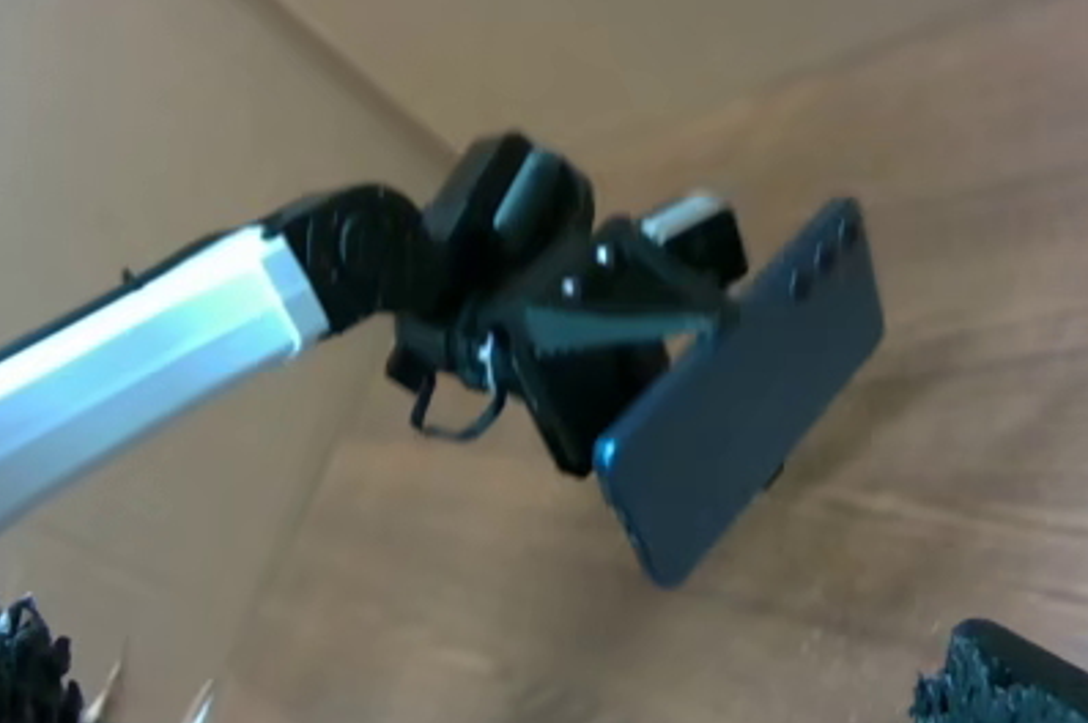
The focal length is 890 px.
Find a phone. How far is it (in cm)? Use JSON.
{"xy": [694, 447], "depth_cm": 32.9}
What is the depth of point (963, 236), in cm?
54.0
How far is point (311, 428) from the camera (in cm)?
105.5
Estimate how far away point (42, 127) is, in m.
0.922
